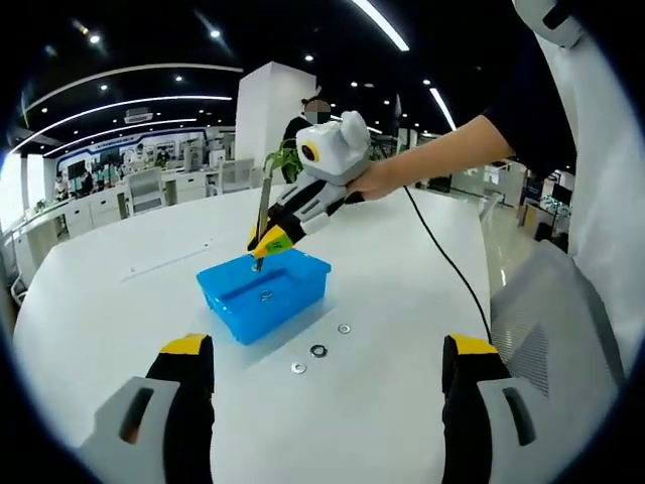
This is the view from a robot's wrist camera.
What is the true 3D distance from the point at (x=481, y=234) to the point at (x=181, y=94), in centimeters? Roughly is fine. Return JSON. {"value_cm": 568}
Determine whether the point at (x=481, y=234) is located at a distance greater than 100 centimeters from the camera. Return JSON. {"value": false}
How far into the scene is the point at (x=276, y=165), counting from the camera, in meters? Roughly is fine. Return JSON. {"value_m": 0.67}
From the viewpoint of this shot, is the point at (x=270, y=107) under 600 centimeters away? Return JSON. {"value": true}
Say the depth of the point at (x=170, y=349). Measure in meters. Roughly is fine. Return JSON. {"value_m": 0.07}
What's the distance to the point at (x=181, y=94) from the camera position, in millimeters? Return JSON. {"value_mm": 3088}
